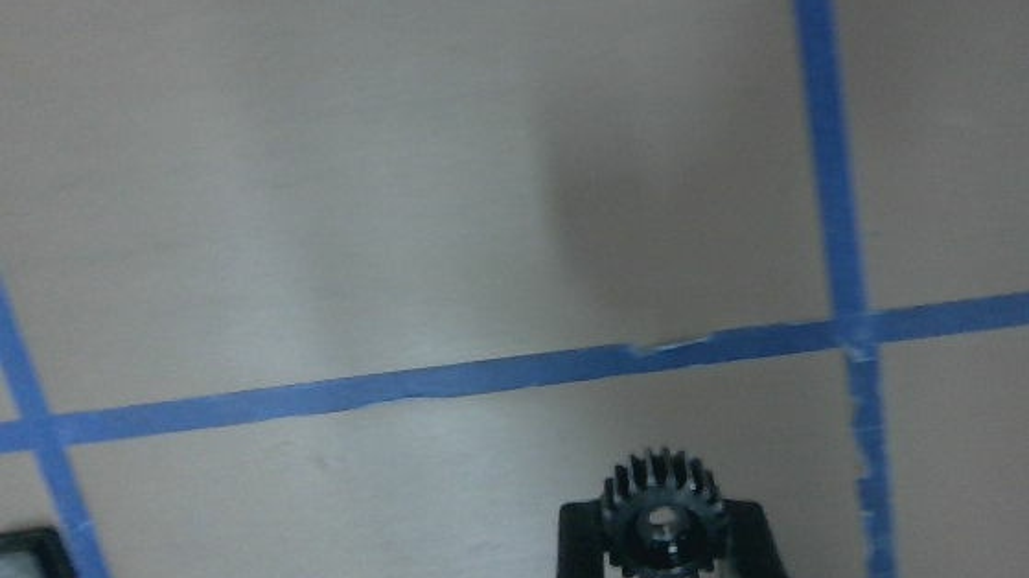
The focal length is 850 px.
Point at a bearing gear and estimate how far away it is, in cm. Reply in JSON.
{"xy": [665, 520], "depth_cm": 15.3}
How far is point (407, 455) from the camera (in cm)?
25.4
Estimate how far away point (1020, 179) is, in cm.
23.1
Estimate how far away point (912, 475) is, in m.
0.254
